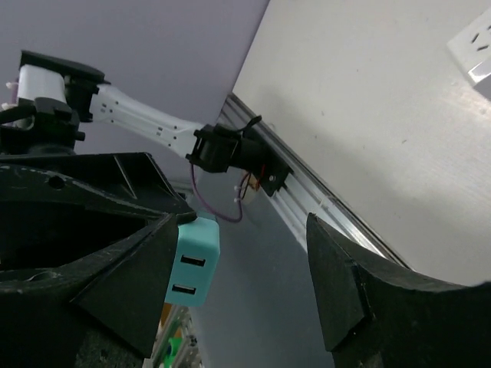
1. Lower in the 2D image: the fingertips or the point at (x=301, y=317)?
the point at (x=301, y=317)
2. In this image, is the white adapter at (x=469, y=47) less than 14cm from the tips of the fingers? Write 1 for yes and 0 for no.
0
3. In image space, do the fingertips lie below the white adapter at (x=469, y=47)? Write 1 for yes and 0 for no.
1
